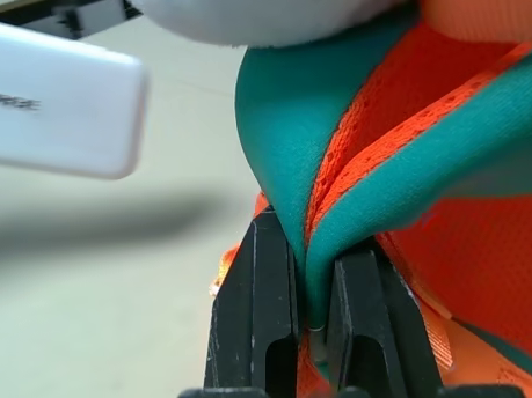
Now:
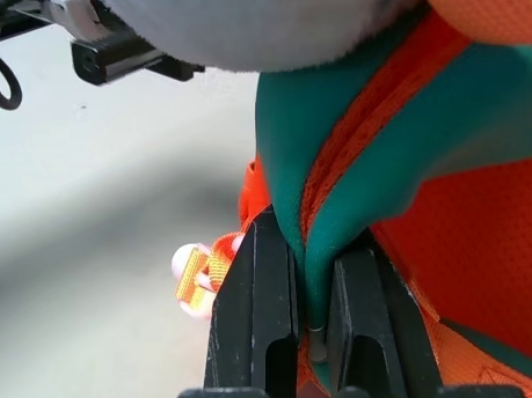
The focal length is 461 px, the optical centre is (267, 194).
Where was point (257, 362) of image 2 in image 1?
on the gripper
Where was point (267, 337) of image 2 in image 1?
on the gripper
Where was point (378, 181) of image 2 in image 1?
moved
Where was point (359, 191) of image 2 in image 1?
moved
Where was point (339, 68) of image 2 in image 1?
moved
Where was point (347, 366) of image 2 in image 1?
on the gripper
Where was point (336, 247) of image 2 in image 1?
on the gripper
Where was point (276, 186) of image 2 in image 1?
on the gripper
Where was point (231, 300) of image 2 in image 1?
on the gripper
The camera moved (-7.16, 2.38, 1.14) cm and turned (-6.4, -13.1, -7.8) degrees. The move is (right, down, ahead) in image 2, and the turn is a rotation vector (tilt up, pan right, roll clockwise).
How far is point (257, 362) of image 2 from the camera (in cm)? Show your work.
Same point in image 1: it moves with the camera, so can't triangulate
Estimated depth ≈ 7.6 cm
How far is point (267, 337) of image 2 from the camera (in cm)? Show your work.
Same point in image 1: it moves with the camera, so can't triangulate
Estimated depth ≈ 8.1 cm
